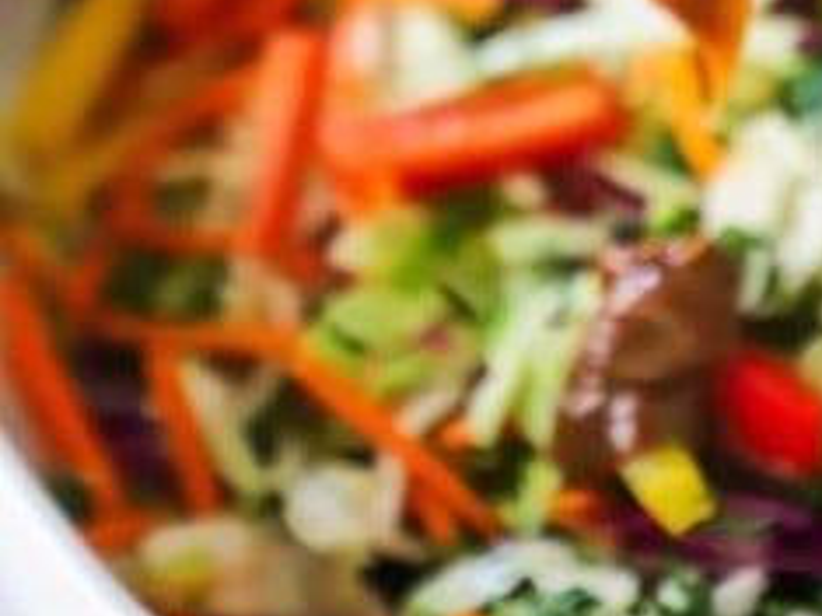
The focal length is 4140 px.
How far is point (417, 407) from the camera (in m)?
0.492
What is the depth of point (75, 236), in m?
0.520
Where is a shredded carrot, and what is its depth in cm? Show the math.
Position in the image: (281, 138)
Opposite edges: (264, 257), (302, 29)
Apparent span = sqrt((302 - 264)^2 + (257 - 29)^2) = 231 px
Physical span ≈ 2.9 cm
Depth = focal length * physical span / apparent span = 4140 * 2.9 / 231 = 52.0 cm
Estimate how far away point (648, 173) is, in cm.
51.2
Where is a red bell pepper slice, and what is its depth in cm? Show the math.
Position in the image: (477, 134)
Opposite edges: (327, 159), (620, 110)
Apparent span = sqrt((620 - 327)^2 + (159 - 110)^2) = 297 px
Physical span ≈ 3.7 cm
Depth = focal length * physical span / apparent span = 4140 * 3.7 / 297 = 51.6 cm
